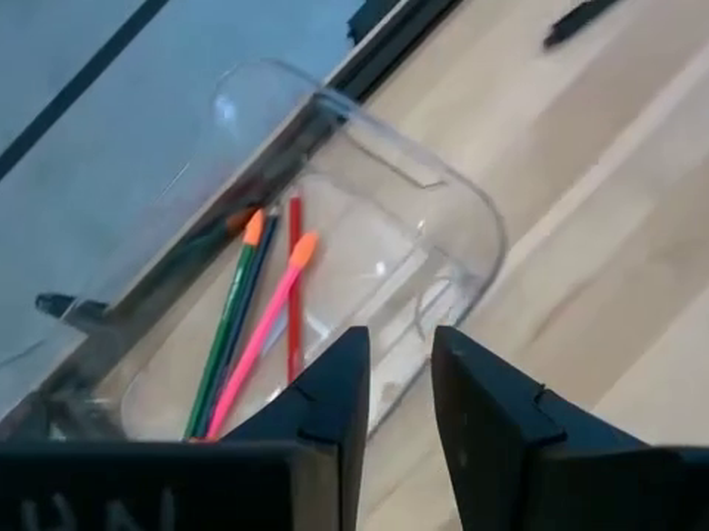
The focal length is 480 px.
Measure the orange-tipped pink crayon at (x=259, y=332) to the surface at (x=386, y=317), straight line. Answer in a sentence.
The distance of the orange-tipped pink crayon at (x=259, y=332) from the surface at (x=386, y=317) is about 3.3 inches.

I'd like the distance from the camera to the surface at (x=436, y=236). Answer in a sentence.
From where the picture was taken, the surface at (x=436, y=236) is about 12.3 inches away.

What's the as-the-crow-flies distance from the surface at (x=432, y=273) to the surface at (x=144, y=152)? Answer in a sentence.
Between the surface at (x=432, y=273) and the surface at (x=144, y=152), the distance is 55.1 inches.

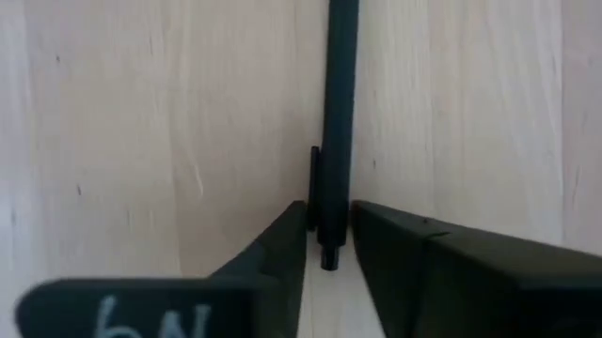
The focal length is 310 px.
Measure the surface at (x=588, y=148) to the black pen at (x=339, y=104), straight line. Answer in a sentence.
The distance of the surface at (x=588, y=148) from the black pen at (x=339, y=104) is about 3.6 inches.

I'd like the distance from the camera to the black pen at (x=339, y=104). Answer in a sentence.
From where the picture was taken, the black pen at (x=339, y=104) is about 4.0 inches away.

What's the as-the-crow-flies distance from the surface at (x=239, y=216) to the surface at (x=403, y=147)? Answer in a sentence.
Between the surface at (x=239, y=216) and the surface at (x=403, y=147), the distance is 2.5 inches.

